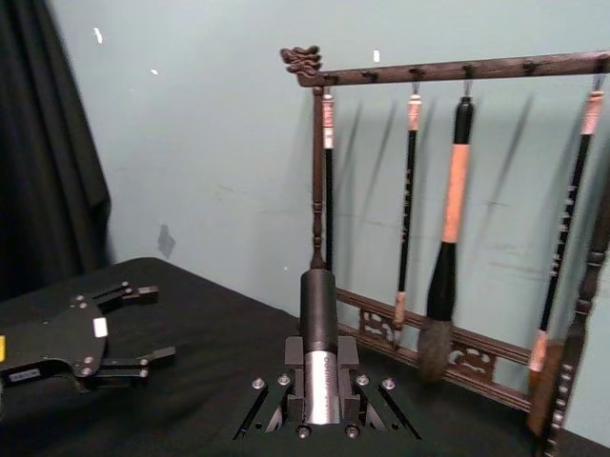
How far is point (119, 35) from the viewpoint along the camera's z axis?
685mm

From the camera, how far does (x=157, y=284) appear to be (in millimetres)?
700

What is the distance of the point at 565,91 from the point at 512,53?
0.056 metres

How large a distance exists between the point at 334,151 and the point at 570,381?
1.053ft

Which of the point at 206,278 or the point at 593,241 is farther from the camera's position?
the point at 206,278

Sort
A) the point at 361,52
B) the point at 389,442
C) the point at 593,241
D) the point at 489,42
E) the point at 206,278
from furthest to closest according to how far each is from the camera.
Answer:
the point at 206,278 → the point at 361,52 → the point at 489,42 → the point at 593,241 → the point at 389,442

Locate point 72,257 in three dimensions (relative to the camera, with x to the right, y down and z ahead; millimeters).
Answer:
(-564, 71, 913)

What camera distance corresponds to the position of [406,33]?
1.212 ft

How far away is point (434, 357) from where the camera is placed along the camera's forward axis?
343mm

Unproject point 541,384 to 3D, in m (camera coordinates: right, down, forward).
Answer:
(0.200, 0.130, 0.311)

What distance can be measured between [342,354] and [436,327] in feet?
0.698

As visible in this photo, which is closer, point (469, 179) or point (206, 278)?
point (469, 179)

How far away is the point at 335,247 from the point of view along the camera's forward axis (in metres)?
0.498

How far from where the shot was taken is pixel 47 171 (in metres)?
0.839

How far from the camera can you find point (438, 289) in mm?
327

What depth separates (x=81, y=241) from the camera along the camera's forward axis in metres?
0.909

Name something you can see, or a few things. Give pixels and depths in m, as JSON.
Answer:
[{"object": "marker", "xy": [319, 314], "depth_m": 0.166}]

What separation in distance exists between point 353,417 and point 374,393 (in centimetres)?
1.3
